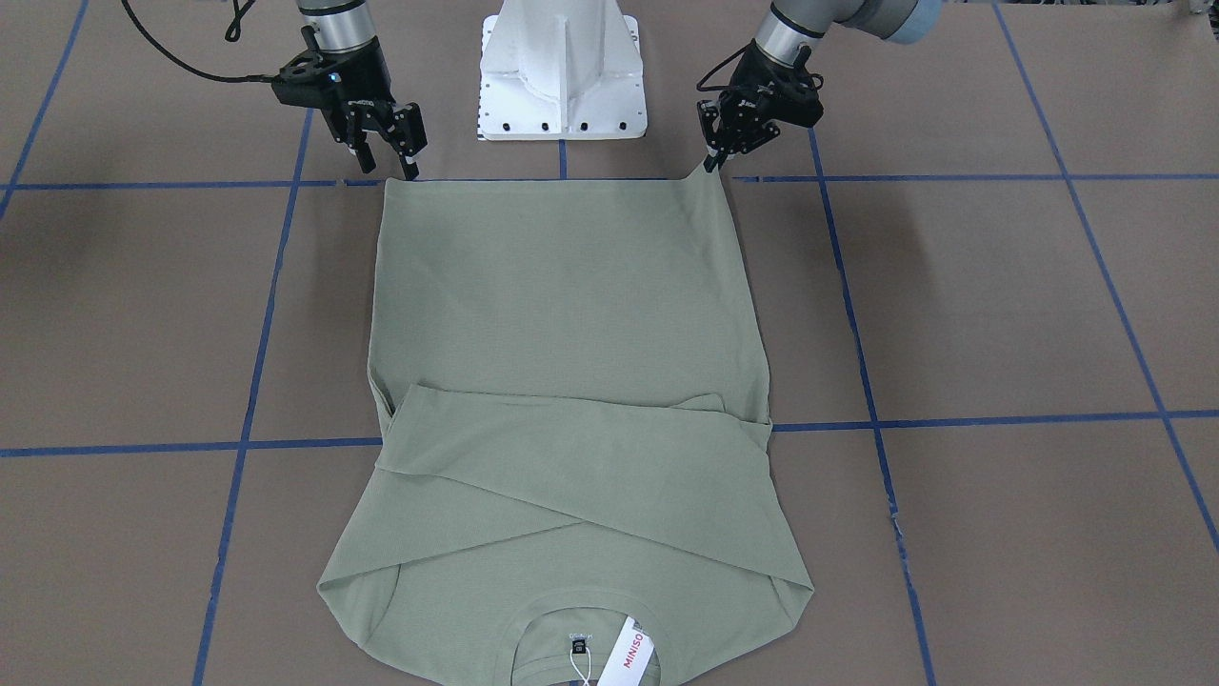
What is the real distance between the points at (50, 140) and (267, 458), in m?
0.632
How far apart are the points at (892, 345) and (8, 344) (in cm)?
116.9
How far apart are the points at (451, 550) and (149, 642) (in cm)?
33.4
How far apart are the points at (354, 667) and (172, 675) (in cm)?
19.0
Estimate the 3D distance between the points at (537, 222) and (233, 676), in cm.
66.4
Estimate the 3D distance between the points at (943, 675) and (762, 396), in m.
0.369
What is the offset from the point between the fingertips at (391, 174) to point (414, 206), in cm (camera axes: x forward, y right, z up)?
5.1, 1.6, -3.2
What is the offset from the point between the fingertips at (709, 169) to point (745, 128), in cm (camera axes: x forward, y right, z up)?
-6.7, 3.9, 3.7
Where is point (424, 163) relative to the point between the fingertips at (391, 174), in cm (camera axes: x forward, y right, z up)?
9.4, 1.8, 4.2
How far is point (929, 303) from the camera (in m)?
0.933
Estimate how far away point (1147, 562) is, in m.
0.793
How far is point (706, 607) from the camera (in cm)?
75.4
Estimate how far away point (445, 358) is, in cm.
86.7
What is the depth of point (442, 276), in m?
0.917
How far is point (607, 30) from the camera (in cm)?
99.1
